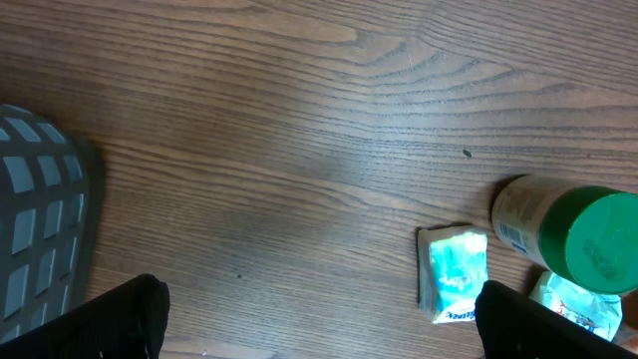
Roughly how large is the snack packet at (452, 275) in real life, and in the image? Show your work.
Real size: about 7.5 cm
Opposite edges: (452, 227), (452, 321)
Size in pixels = 321 - 227 = 94 px
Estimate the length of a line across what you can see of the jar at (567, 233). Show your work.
Real size: about 6.2 cm
Opposite edges: (560, 274), (577, 182)
Size in pixels = sqrt((577 - 560)^2 + (274 - 182)^2) = 94 px
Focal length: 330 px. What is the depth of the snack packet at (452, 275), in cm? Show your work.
Distance = focal length * real size / size in pixels = 330 * 7.5 / 94 = 26.3 cm
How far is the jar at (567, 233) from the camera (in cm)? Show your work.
Distance = focal length * real size / size in pixels = 330 * 6.2 / 94 = 21.8 cm
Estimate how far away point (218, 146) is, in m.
0.26
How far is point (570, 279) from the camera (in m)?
0.20
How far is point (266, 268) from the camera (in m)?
0.28
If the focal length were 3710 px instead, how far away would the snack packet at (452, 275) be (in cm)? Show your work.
Distance = focal length * real size / size in pixels = 3710 * 7.5 / 94 = 296.0 cm
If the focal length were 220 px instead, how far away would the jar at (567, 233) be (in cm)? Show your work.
Distance = focal length * real size / size in pixels = 220 * 6.2 / 94 = 14.5 cm
